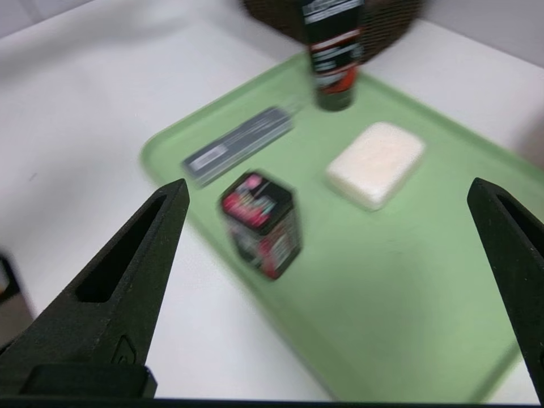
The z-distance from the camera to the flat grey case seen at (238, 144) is 0.385 metres.
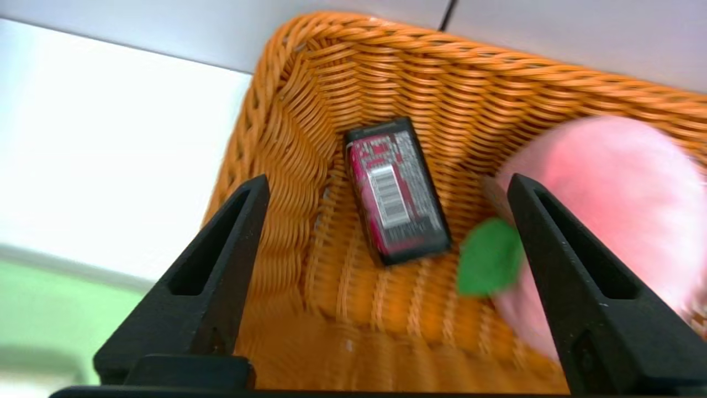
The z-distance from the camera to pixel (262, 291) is 0.189 metres.
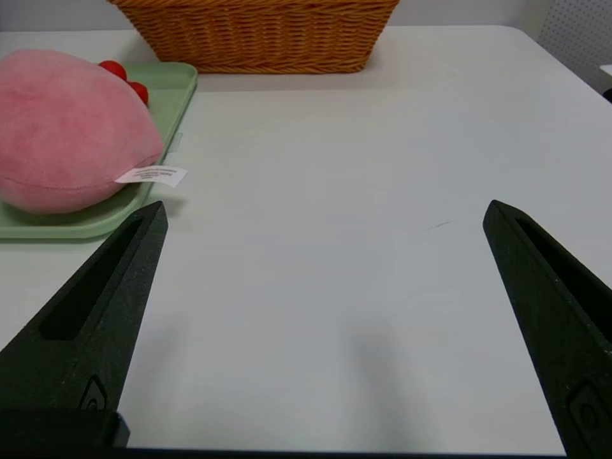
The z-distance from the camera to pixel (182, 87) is 0.420 metres.
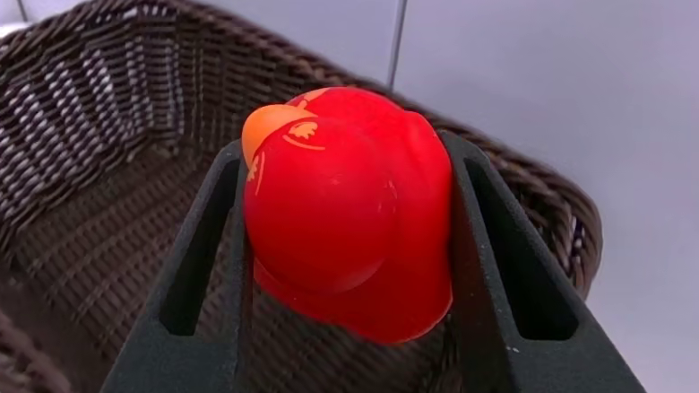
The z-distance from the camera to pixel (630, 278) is 0.267 metres.
